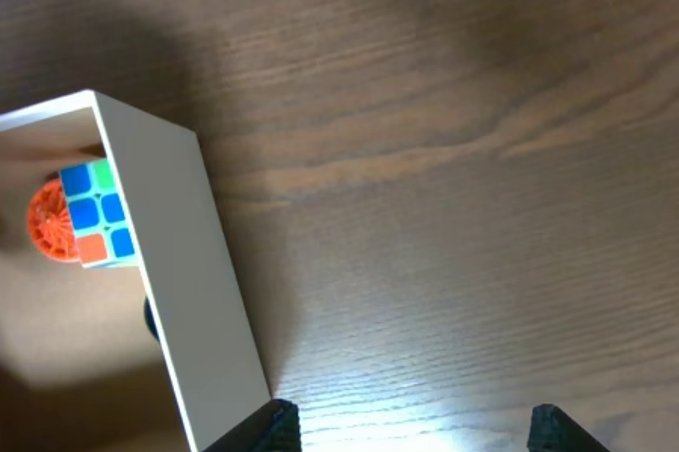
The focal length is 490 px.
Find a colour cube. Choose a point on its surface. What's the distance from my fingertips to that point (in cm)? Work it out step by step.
Where the fingertips would meet: pixel (410, 441), depth ≈ 9.5 cm
Colour cube: pixel (102, 230), depth ≈ 26.4 cm
Forward = object depth - fingertip depth = 26.4 - 9.5 = 16.9 cm
Right of the fingertips ≈ -16.7 cm
Down from the fingertips ≈ -5.1 cm
Distance = sqrt(forward^2 + right^2 + down^2) = sqrt(16.9^2 + (-16.7)^2 + (-5.1)^2) = 24.3 cm
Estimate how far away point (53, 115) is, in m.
0.22
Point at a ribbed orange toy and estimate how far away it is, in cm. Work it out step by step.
Location: (47, 216)
Edge pixels: (40, 190), (57, 260)
Span in pixels = sqrt((57 - 40)^2 + (260 - 190)^2) = 72 px
Real span ≈ 4.4 cm
Depth = focal length * real span / span in pixels = 490 * 4.4 / 72 = 29.9 cm
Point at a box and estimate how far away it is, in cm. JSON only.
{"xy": [80, 404], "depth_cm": 32.9}
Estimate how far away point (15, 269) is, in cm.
32.6
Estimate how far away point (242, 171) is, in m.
0.32
